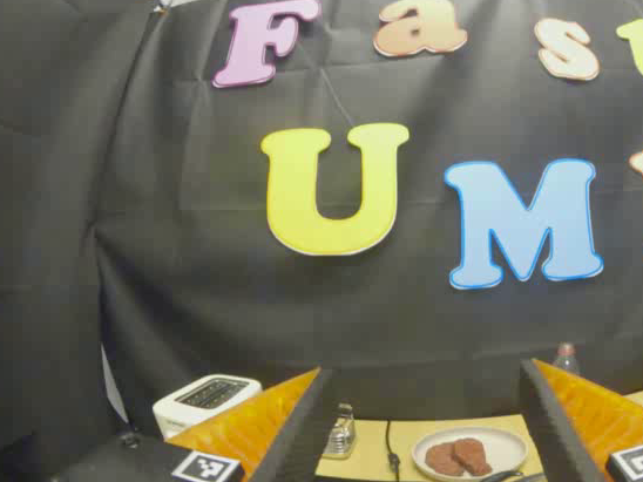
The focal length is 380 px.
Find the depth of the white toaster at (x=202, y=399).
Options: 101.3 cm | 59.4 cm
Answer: 59.4 cm
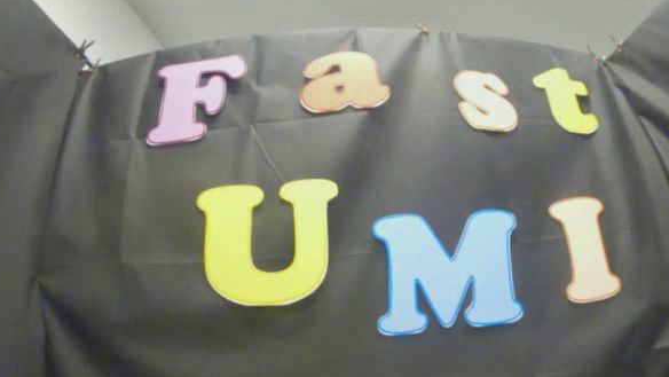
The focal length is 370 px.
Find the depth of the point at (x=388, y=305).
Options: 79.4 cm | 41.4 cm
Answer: 79.4 cm
